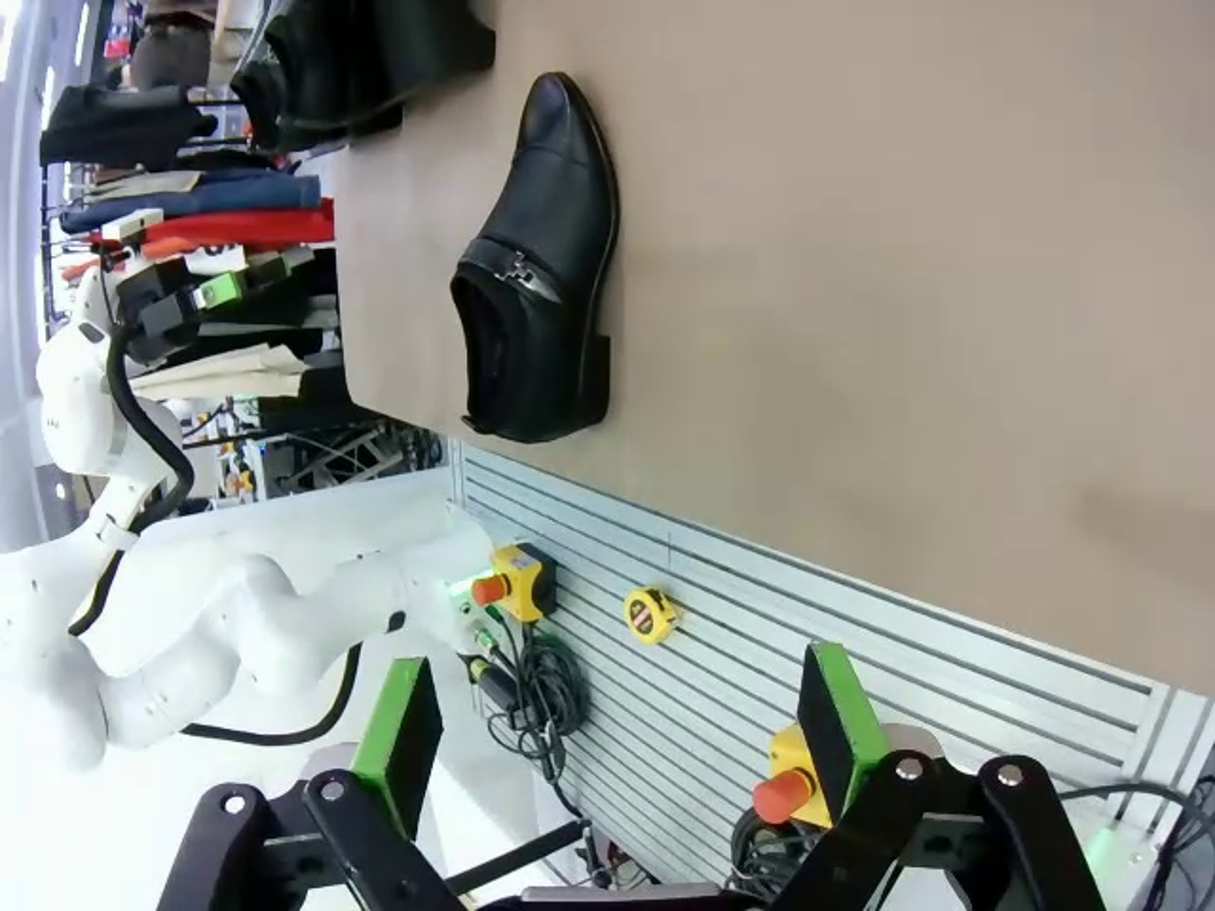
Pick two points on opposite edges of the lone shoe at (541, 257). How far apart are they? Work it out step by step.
Actual size ≈ 10.3 cm
Edges: (464, 253), (609, 262)
Apparent size = √((609 − 464)² + (262 − 253)²) = 145 px
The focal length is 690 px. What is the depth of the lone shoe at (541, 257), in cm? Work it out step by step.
Distance = focal length × actual size ÷ apparent size = 690 × 10.3 ÷ 145 = 49.0 cm
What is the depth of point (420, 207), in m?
0.722
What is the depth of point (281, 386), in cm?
174.1
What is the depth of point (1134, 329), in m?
0.220
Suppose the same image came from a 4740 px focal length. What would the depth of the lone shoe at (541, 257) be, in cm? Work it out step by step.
Distance = focal length × actual size ÷ apparent size = 4740 × 10.3 ÷ 145 = 336.7 cm
